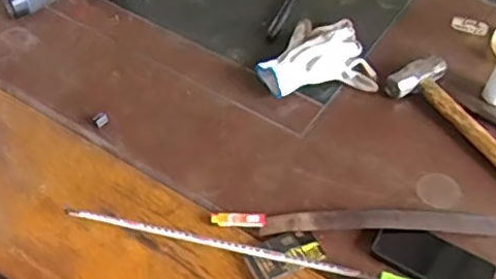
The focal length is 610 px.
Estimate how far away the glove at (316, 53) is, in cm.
103.2
